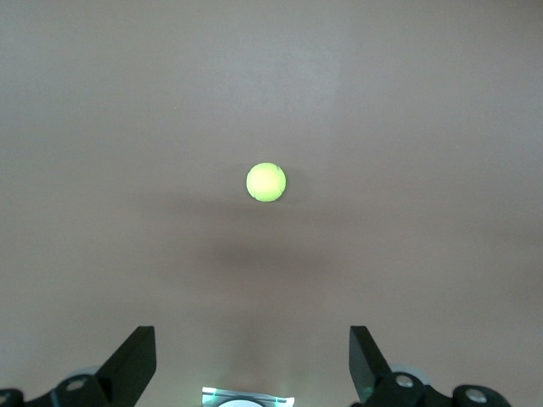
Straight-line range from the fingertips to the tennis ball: 0.37m.
